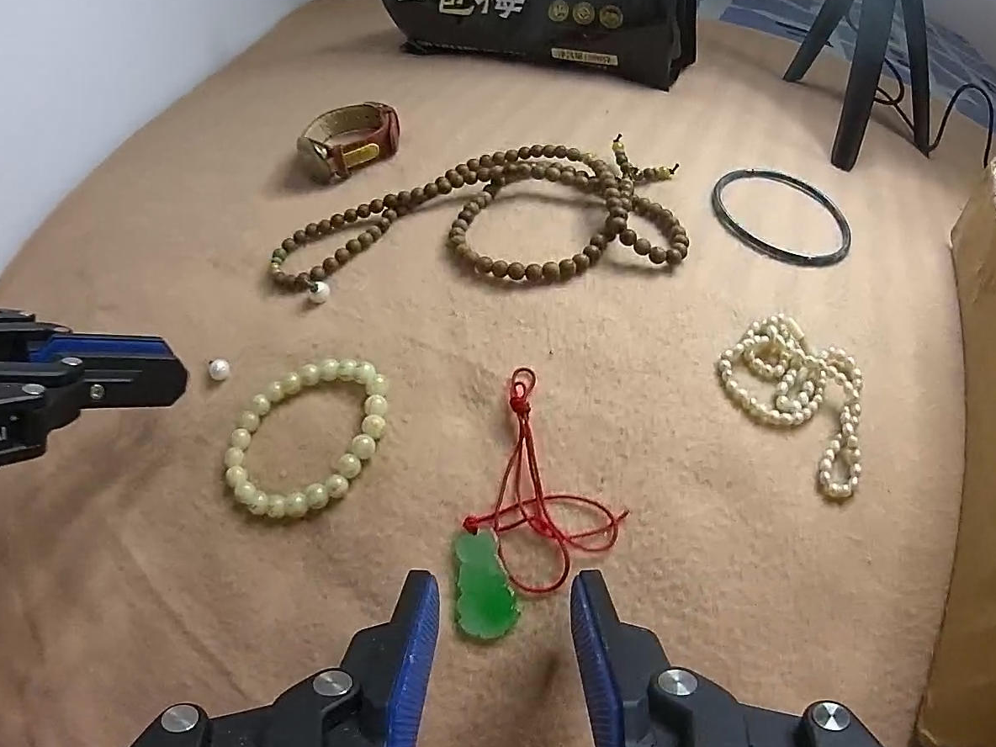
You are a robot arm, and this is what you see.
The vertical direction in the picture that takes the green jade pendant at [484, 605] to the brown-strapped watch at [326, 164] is up.
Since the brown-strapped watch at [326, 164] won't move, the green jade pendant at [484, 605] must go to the left in the image to meet it.
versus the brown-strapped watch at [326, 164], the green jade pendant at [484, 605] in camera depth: closer
